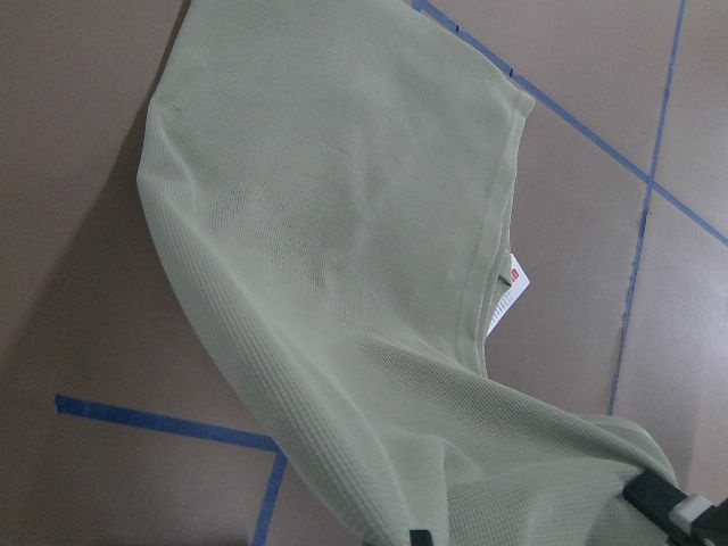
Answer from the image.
Find the real distance, not the image one, between pixel 440,249 and pixel 427,122. Use millimeters. No need to be exact.
115
How far away from the viewer does pixel 686,174 sit? Use millimeters. No need to be exact.
722
distance from camera to pixel 93,178? Use millimeters. No need to be exact.
331
For this image, is pixel 214,97 less than 200mm away from the camera? (Y/N)
N
